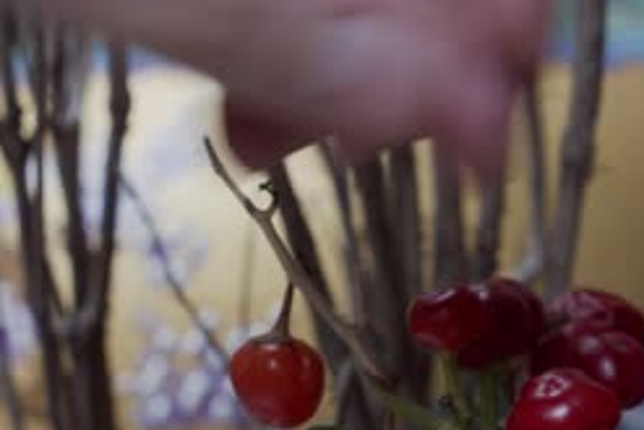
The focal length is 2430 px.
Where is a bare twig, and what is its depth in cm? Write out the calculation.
Pixel: (303, 277)
Opposite edges: (204, 142), (387, 387)
Apparent size = sqrt((387 - 204)^2 + (387 - 142)^2) = 306 px
Actual size: about 5.7 cm
Distance = focal length * actual size / apparent size = 2430 * 5.7 / 306 = 45.3 cm
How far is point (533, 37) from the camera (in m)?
0.352
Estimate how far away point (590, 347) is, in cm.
48.3
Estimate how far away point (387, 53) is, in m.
0.342
